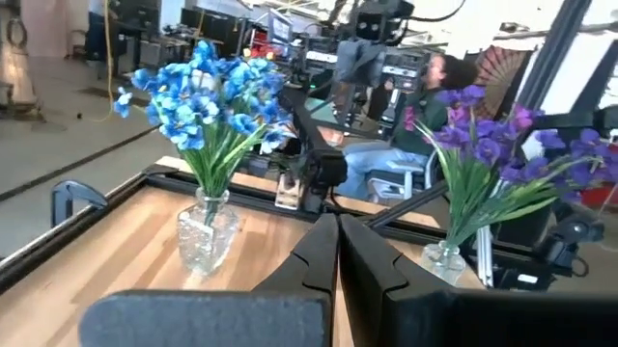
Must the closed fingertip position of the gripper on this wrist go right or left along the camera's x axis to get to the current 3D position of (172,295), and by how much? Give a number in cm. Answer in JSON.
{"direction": "left", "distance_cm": 2.6}

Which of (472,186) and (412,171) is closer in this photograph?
(472,186)

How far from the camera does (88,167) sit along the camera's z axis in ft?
8.18

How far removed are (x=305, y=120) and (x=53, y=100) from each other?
4390 millimetres

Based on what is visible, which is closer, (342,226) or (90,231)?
(342,226)

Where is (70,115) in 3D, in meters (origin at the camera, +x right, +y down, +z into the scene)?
(-2.654, -0.675, 3.423)

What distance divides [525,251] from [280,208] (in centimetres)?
61.2

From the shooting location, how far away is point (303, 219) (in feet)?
2.27

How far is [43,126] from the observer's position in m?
3.00

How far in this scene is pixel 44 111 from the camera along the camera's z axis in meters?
3.35

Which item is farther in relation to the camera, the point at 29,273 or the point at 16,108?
the point at 16,108

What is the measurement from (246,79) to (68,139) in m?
3.33

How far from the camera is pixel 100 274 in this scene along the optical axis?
1.370 feet

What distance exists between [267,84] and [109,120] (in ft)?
12.84

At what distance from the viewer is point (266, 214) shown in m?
0.68

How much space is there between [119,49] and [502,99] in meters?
5.30

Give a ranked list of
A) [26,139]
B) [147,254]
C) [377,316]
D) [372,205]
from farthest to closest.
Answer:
[26,139], [372,205], [147,254], [377,316]

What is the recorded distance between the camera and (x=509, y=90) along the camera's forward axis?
112.23 inches

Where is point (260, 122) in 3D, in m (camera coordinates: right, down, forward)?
(-0.057, -0.060, 0.354)

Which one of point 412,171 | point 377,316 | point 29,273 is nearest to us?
point 377,316

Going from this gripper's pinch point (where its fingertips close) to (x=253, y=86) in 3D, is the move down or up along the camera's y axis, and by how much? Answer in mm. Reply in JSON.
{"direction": "up", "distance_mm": 132}

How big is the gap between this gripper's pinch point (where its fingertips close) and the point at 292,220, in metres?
0.58

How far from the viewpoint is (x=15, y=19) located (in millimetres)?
3336

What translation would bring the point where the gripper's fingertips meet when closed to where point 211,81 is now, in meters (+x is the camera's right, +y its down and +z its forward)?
(-0.137, -0.141, 0.290)

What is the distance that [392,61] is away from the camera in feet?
1.55

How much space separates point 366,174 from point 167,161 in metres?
1.61

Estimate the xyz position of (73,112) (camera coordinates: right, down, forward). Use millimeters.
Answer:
(-2710, -731, 3537)
